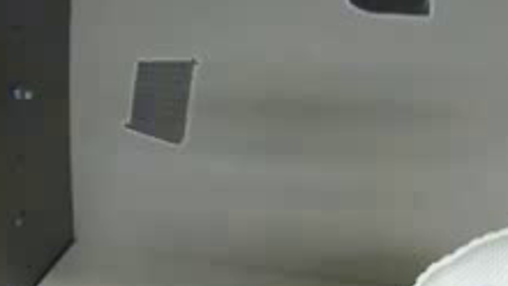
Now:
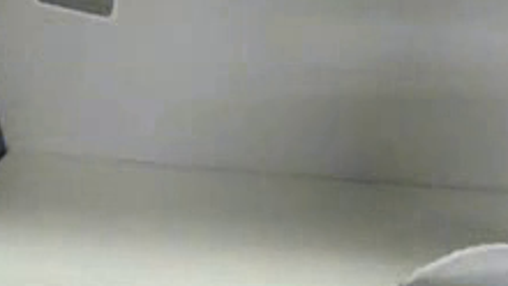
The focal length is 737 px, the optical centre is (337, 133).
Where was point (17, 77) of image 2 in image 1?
[96, 185]
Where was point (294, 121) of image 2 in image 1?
[305, 232]
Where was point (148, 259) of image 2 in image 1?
out of view
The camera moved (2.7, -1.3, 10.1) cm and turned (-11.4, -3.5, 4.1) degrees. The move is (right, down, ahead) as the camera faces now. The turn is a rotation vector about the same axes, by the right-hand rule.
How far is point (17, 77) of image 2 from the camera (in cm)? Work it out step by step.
In image 1: (96, 185)
Lens distortion: too large to triangulate
Estimated depth ≈ 30.5 cm
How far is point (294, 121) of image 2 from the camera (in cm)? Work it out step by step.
In image 1: (305, 232)
Lens distortion: too large to triangulate
Estimated depth ≈ 30.7 cm
